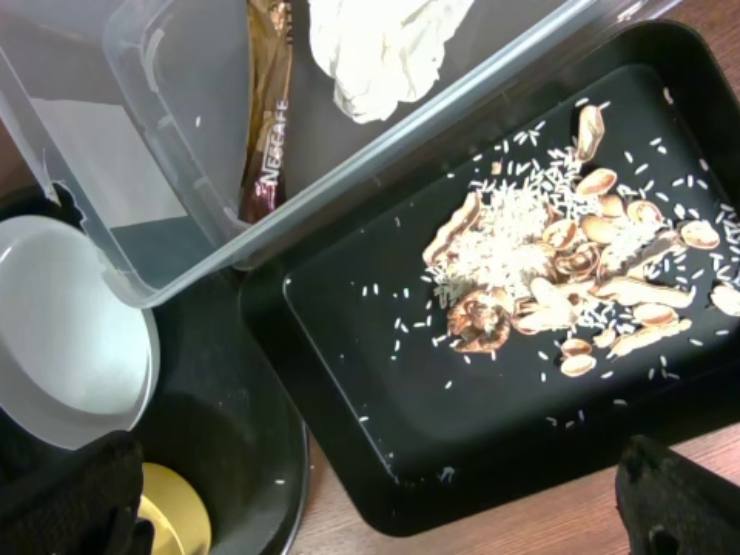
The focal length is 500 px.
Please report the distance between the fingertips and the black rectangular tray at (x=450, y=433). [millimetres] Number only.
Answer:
243
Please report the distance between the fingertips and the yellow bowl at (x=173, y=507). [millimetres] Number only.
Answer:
330
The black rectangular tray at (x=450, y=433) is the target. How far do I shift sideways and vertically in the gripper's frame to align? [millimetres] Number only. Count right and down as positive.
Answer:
[47, 156]
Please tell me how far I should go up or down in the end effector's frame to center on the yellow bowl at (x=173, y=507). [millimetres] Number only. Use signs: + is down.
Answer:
230
